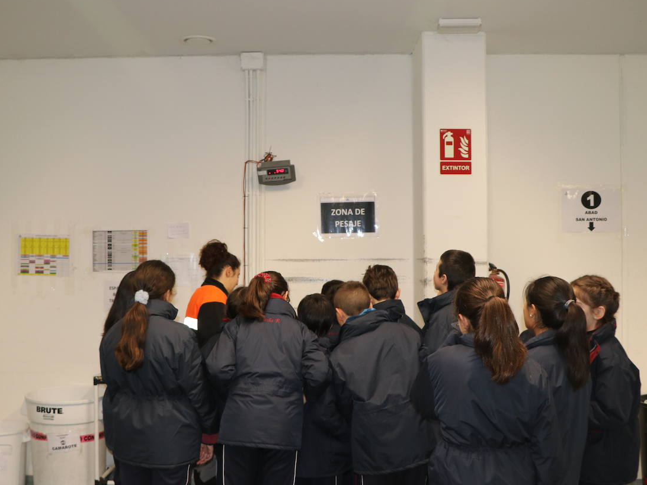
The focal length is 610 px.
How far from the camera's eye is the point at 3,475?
13.3 feet

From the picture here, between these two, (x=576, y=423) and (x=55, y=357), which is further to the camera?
(x=55, y=357)

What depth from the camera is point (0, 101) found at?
14.9ft

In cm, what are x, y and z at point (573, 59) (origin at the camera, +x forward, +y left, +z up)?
(455, -185, 135)

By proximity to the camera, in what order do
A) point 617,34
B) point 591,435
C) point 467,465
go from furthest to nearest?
point 617,34, point 591,435, point 467,465

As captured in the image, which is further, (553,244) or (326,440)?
(553,244)

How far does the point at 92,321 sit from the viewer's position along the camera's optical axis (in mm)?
4470

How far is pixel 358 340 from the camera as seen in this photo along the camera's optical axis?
282 cm

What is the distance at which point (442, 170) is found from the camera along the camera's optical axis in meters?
4.07

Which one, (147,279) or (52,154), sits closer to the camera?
(147,279)

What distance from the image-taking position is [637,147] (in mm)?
4537

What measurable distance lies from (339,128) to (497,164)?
1189 mm

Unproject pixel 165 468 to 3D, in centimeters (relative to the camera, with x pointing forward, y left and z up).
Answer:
(270, 70, -101)

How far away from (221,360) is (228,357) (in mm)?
33

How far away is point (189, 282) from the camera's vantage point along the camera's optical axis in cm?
446

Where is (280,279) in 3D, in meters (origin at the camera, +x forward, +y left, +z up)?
(2.98, 0.21, -0.18)

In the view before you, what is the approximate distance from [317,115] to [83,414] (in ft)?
8.56

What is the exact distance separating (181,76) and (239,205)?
1057mm

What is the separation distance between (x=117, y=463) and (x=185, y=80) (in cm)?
280

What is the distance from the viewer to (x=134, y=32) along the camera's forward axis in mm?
4045

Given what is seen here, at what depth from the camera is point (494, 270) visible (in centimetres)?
427

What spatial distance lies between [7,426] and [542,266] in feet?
13.0

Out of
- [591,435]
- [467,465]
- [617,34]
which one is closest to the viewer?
[467,465]
